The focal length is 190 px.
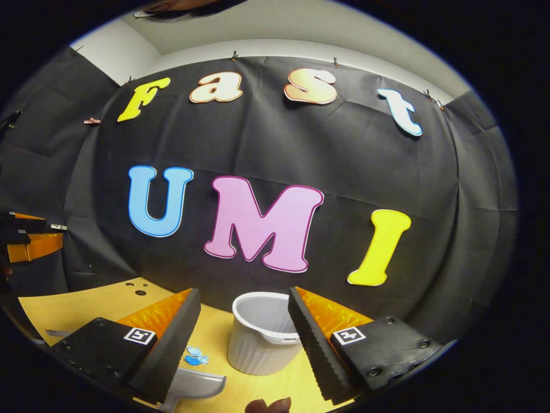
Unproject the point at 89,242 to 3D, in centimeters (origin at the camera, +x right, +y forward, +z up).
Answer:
(-98.4, 58.6, -21.9)

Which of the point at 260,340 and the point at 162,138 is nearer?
the point at 260,340

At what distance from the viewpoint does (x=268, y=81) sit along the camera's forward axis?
553 millimetres

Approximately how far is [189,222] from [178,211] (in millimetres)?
66

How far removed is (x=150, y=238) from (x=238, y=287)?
1.442 ft

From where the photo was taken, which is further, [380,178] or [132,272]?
[132,272]

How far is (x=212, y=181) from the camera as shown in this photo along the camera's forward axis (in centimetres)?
59.2

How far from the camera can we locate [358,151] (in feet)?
1.753

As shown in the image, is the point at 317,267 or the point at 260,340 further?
the point at 317,267

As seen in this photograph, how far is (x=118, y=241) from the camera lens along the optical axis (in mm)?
665

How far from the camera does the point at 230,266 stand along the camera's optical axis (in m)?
0.602

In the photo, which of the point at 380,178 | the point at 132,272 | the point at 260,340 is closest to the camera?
the point at 260,340

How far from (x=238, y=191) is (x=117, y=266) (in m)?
0.826

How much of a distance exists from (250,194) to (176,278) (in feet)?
1.679

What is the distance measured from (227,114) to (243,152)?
19.2cm

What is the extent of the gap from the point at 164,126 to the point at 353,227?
0.847 meters

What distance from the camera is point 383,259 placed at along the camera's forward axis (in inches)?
21.24

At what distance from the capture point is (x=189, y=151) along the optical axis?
0.595 meters

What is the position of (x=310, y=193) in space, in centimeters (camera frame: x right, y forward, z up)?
(10.9, 55.4, 4.6)

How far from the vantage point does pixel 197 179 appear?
1.959ft

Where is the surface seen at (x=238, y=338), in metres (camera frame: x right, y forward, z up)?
(-0.063, 0.297, -0.325)

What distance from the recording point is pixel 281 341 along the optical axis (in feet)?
0.817

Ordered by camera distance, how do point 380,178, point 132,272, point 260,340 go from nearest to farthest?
point 260,340, point 380,178, point 132,272
